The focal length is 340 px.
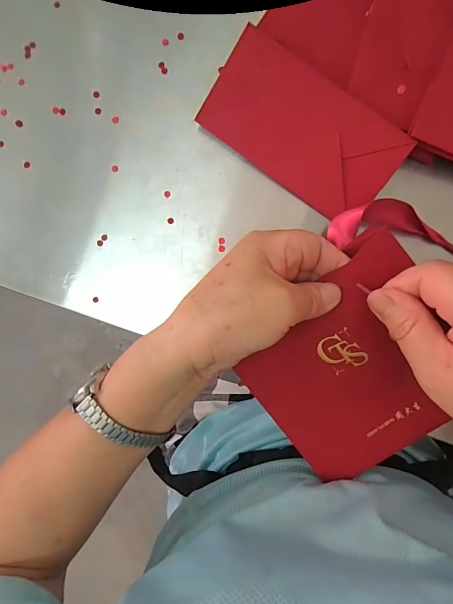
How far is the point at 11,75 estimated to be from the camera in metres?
0.272

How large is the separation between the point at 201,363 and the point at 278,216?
0.137 metres

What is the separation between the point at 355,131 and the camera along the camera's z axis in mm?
230

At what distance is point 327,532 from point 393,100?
0.279 meters

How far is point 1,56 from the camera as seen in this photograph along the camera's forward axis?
272 millimetres

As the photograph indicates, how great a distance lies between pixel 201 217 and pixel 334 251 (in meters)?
0.107

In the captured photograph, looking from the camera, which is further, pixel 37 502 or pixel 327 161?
pixel 327 161

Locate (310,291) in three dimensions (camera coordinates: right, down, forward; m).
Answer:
(0.050, -0.006, 0.199)

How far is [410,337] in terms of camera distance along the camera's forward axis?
180 mm

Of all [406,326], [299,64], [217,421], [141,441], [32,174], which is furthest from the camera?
[217,421]

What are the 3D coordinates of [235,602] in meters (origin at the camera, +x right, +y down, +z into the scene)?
(0.004, 0.137, 0.154)

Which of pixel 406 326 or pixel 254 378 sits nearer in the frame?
pixel 406 326

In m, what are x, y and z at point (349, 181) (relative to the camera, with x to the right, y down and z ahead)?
(0.087, -0.085, 0.239)

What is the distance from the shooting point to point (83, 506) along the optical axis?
0.709 feet

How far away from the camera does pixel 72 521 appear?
0.213 metres

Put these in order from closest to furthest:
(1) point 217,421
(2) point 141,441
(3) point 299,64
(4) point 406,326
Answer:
(4) point 406,326, (2) point 141,441, (3) point 299,64, (1) point 217,421

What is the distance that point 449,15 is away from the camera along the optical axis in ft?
0.703

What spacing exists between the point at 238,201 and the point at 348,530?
9.06 inches

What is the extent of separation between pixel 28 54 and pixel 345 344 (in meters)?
0.331

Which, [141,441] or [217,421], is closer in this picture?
[141,441]

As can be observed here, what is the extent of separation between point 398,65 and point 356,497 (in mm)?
290

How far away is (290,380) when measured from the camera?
0.793 feet

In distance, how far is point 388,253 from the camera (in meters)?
0.206
